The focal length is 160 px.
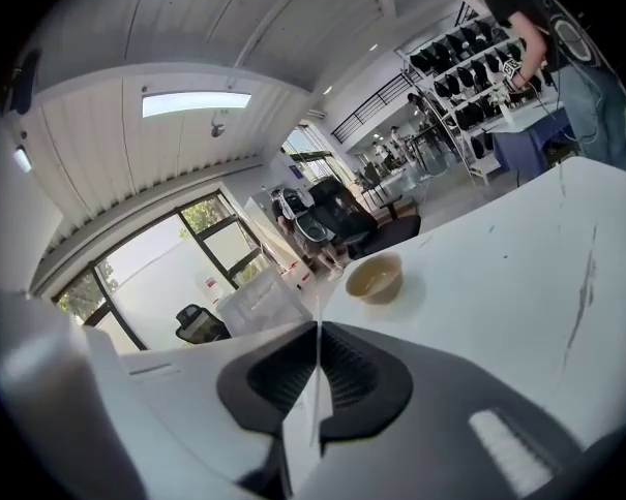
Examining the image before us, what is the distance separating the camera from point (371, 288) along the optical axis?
30.0 centimetres

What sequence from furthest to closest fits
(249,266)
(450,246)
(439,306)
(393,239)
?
1. (249,266)
2. (393,239)
3. (450,246)
4. (439,306)

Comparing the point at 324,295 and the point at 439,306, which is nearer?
the point at 439,306

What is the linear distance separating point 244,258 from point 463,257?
10.082ft

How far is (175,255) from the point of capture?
2094mm

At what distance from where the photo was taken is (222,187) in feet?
8.939

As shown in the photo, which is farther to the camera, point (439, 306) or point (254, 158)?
point (254, 158)

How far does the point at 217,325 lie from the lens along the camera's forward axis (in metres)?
1.610

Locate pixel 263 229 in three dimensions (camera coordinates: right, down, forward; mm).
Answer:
(-914, -368, 2796)

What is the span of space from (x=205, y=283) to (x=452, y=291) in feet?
7.761

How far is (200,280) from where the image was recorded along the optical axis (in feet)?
6.017

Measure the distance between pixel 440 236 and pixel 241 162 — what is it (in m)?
3.747

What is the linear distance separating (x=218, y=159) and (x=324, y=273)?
2919mm

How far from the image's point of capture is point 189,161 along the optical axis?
1975 millimetres

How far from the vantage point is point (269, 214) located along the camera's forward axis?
2.596 meters

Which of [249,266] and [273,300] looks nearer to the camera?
[273,300]

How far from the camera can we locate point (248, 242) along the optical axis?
301.3 centimetres

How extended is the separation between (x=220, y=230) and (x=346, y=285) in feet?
9.968

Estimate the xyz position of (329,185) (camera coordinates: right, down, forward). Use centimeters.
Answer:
(15.0, -59.8, 137.0)

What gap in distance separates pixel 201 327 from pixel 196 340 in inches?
6.45

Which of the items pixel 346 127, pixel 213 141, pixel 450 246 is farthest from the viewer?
pixel 346 127

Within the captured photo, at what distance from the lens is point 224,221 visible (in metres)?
2.777

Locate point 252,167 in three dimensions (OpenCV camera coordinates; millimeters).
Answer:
(-1393, -1875, 3224)
